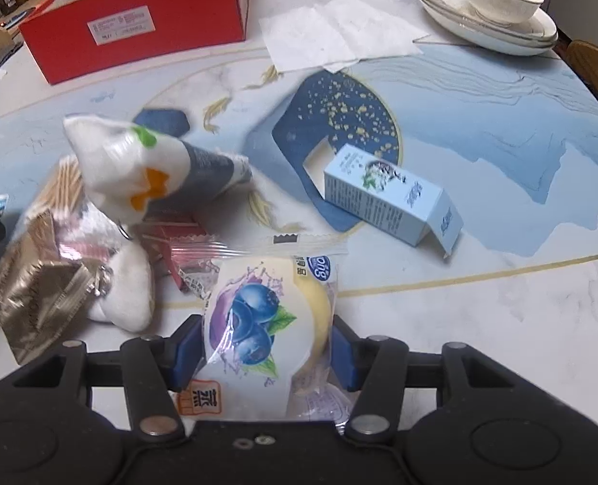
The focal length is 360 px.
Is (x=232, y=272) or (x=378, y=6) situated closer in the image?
(x=232, y=272)

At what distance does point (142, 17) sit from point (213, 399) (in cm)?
39.6

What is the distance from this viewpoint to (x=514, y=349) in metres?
0.18

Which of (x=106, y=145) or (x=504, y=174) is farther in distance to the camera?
(x=504, y=174)

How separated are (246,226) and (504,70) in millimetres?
345

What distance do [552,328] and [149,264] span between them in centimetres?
25.8

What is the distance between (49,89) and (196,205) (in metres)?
0.37

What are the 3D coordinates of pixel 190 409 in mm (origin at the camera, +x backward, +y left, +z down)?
(-110, 37, 58)

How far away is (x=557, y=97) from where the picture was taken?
0.31 m

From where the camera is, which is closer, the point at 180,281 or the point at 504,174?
the point at 180,281

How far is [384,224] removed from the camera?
0.723 ft

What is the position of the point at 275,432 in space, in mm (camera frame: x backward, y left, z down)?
(-56, 4, 33)

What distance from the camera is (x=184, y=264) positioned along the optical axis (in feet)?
0.64

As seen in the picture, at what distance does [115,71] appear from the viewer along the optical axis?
36.3 centimetres

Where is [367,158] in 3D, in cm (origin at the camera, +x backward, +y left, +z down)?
(-21.9, -4.4, -5.3)

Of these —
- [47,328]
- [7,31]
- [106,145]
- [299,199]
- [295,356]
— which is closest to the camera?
[295,356]

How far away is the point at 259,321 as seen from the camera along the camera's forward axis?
120mm

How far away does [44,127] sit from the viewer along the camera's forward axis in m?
0.32

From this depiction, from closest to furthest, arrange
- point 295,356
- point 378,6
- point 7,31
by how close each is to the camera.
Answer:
point 295,356
point 378,6
point 7,31

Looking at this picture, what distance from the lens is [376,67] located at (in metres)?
0.33

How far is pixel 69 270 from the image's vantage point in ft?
0.59

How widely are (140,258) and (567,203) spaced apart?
322mm

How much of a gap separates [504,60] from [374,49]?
169 millimetres
